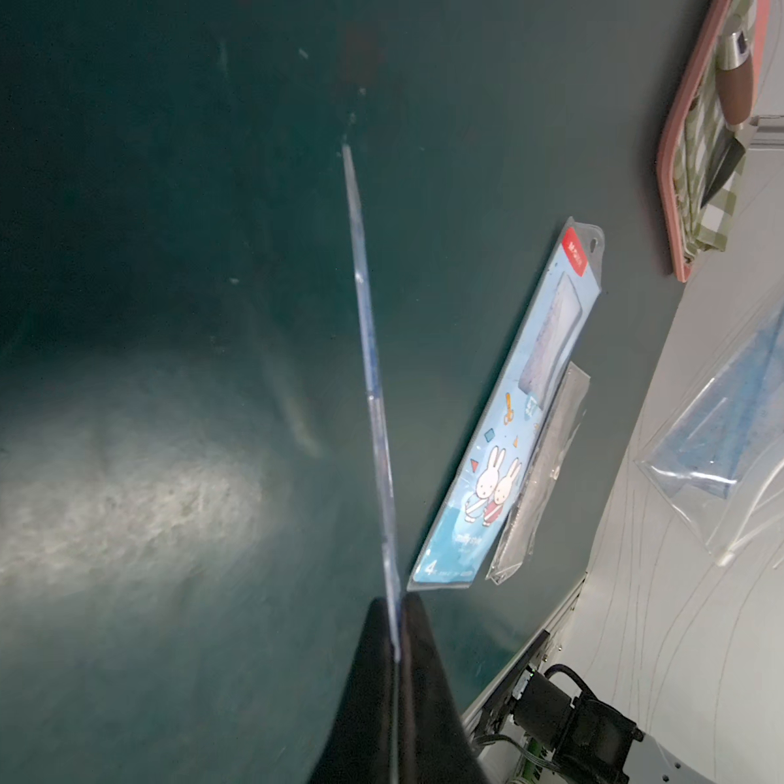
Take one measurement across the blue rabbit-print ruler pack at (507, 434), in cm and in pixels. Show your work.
Actual span: about 23.9 cm
Edges: (441, 587), (598, 229)
Apparent span = sqrt((598 - 441)^2 + (587 - 229)^2) = 391 px
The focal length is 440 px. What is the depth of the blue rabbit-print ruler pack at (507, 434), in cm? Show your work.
Depth = focal length * actual span / apparent span = 440 * 23.9 / 391 = 26.9 cm
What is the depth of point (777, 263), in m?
0.654
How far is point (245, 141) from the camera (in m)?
0.105
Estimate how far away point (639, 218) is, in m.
0.367
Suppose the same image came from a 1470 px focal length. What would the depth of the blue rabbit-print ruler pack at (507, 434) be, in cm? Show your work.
Depth = focal length * actual span / apparent span = 1470 * 23.9 / 391 = 89.9 cm
